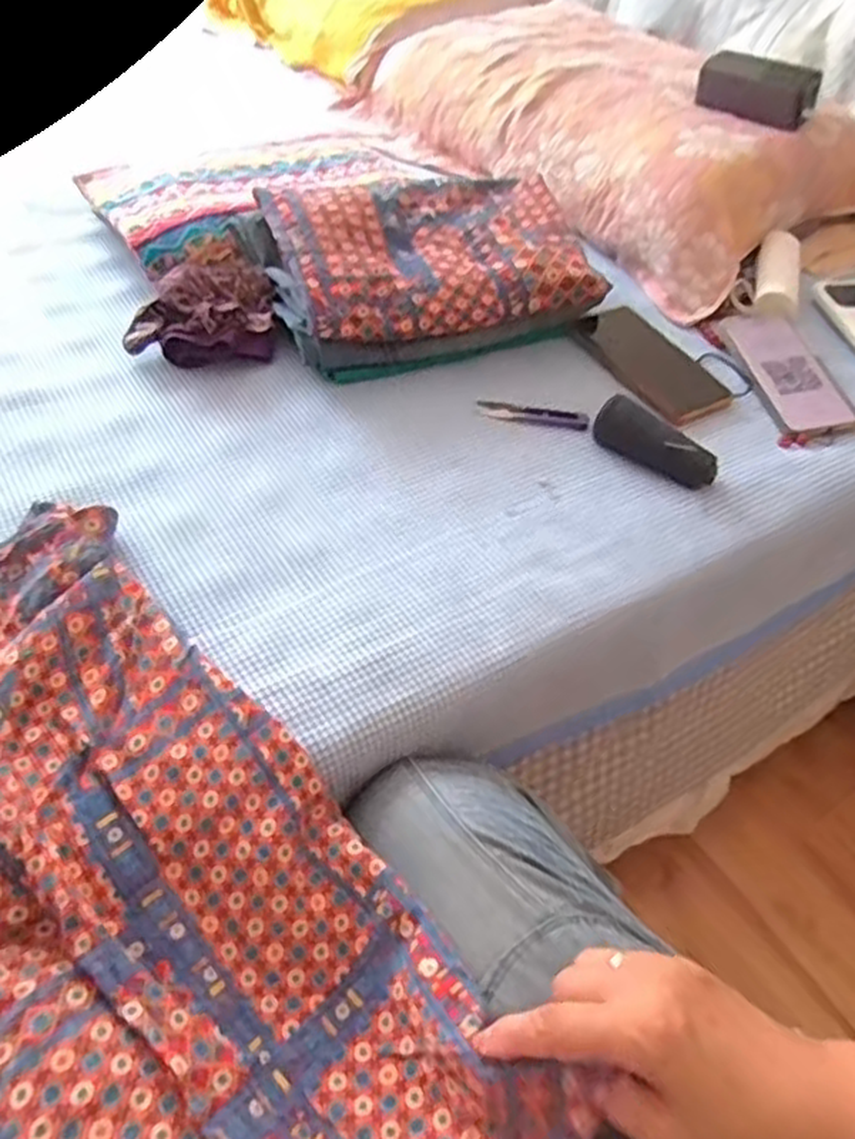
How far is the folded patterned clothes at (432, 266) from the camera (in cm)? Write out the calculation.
Opposite edges: (278, 315), (596, 270)
True span ≈ 31.6 cm
Apparent span = √((596 - 278)² + (315 - 270)²) = 321 px
Focal length ≈ 800 px
Distance from the camera = focal length · true span / apparent span = 800 · 31.6 / 321 = 78.8 cm
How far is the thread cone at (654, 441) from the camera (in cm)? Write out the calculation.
Opposite edges: (597, 412), (715, 479)
True span ≈ 11.4 cm
Apparent span = √((715 - 597)² + (479 - 412)²) = 136 px
Distance from the camera = focal length · true span / apparent span = 800 · 11.4 / 136 = 67.1 cm
